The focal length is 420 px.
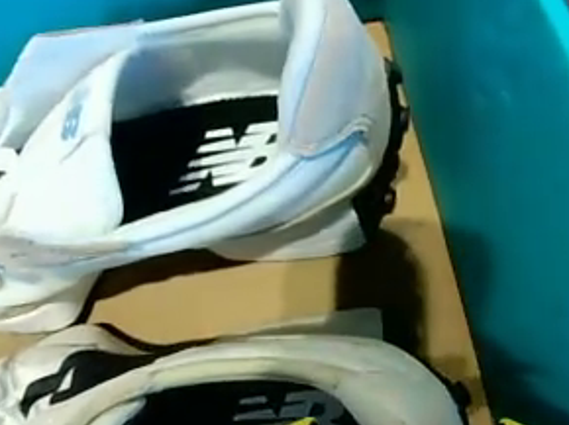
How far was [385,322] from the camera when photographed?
193 mm

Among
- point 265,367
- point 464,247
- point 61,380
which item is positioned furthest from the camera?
point 464,247

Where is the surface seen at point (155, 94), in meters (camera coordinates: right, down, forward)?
(-0.060, -0.053, 0.177)

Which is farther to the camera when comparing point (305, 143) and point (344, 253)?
point (344, 253)

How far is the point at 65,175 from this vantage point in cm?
11.8

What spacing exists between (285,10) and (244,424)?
149mm

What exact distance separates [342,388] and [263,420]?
0.07 metres

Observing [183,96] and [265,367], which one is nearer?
[265,367]

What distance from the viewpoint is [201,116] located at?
0.19 metres

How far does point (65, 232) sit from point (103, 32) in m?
0.07

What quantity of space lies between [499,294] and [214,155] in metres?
0.13

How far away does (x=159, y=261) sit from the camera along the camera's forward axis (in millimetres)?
217

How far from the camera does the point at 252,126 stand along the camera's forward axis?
0.18m

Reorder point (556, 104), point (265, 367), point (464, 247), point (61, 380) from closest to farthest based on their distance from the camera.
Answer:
point (556, 104) < point (265, 367) < point (61, 380) < point (464, 247)

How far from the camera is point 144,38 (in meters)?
0.14

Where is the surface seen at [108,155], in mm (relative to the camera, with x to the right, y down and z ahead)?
(-55, -18, 119)

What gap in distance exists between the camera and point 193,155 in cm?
18.2

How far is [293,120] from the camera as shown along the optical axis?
0.351 ft

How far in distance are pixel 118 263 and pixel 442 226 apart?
0.15 m

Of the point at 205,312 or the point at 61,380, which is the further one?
the point at 205,312

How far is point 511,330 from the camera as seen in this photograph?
0.452 feet

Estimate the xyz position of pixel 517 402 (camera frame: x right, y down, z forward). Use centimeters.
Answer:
(9.5, 8.0, 14.0)

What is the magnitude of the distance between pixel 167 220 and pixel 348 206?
0.08 meters
